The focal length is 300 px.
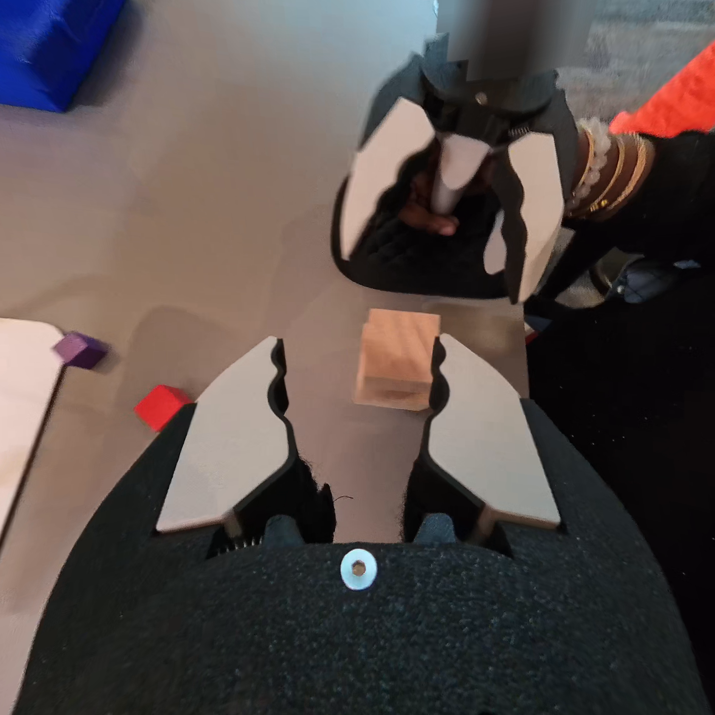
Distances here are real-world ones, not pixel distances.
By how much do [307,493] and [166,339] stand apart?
0.172 meters

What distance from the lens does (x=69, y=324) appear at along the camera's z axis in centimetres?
26.1

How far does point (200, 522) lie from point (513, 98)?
226mm

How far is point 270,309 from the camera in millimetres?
265

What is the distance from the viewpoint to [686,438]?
210 mm

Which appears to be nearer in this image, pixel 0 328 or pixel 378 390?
pixel 378 390

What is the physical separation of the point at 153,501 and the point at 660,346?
343 mm

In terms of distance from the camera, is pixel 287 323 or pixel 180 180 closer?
pixel 287 323

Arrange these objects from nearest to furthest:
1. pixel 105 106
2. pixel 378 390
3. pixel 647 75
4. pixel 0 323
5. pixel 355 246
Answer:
pixel 355 246 < pixel 378 390 < pixel 0 323 < pixel 105 106 < pixel 647 75

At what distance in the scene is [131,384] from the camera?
249 millimetres

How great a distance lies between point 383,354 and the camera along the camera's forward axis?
16.2 cm

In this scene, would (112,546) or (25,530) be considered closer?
(112,546)

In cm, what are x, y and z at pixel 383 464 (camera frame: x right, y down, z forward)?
(2.0, 8.2, 23.3)

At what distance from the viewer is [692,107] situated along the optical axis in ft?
2.967

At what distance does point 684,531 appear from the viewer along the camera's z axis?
200mm

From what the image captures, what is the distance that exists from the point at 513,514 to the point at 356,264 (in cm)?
22.8

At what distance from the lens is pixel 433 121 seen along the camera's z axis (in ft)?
0.571

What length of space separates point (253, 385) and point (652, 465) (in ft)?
0.931

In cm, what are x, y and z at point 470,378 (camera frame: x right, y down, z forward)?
(3.7, 0.7, 9.8)

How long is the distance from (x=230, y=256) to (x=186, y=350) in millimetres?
93

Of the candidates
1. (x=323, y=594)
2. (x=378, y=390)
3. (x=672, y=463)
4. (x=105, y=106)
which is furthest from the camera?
(x=105, y=106)

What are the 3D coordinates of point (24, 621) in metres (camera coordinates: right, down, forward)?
(-0.225, 0.178, 0.208)

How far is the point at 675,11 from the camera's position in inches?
52.32
